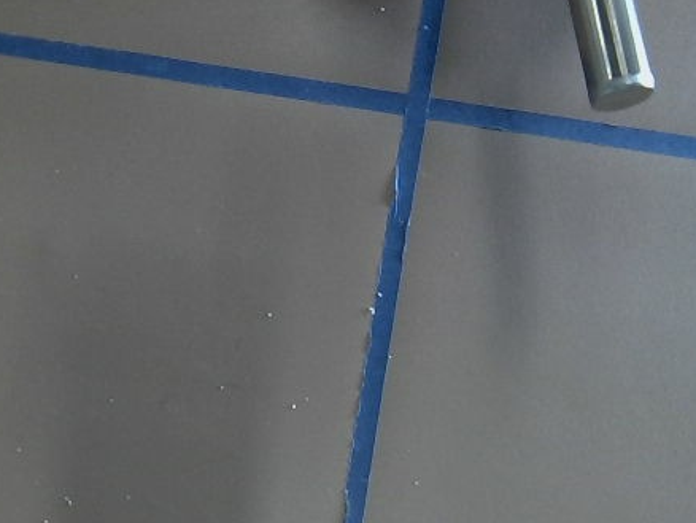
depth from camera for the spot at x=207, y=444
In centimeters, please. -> 33.0 centimeters or so.
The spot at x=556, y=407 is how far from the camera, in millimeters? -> The depth is 332 millimeters.
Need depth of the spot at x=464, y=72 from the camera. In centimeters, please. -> Roughly 34.0 centimeters.
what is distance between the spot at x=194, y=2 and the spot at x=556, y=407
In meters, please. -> I get 0.248 meters.
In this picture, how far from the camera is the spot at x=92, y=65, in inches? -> The camera is 13.3 inches from the spot at x=92, y=65.
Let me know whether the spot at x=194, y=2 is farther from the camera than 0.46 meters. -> no
